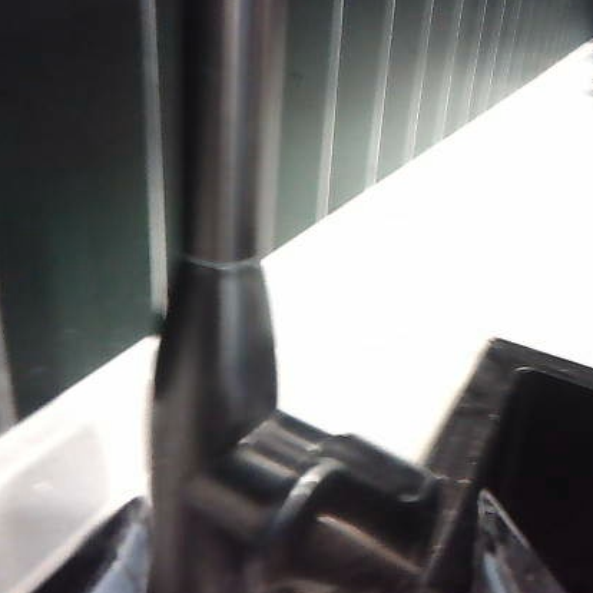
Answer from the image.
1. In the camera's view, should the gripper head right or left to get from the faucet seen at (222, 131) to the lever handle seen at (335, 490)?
right
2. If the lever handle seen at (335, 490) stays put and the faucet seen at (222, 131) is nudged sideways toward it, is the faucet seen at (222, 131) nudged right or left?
right
